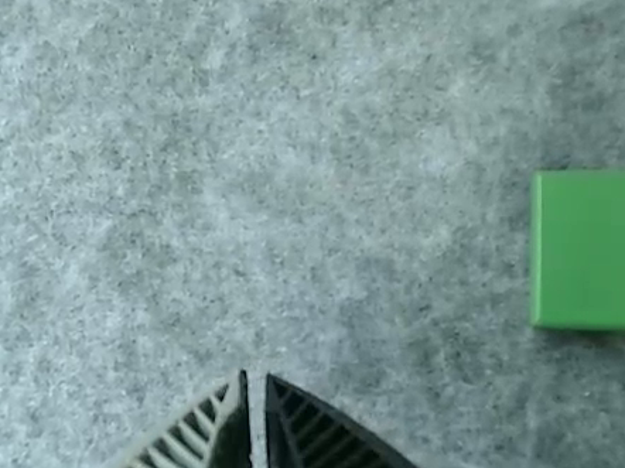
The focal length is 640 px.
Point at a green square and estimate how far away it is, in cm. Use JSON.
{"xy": [622, 248], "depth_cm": 13.0}
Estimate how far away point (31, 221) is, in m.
0.167
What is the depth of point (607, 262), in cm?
13.1
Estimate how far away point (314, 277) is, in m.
0.150
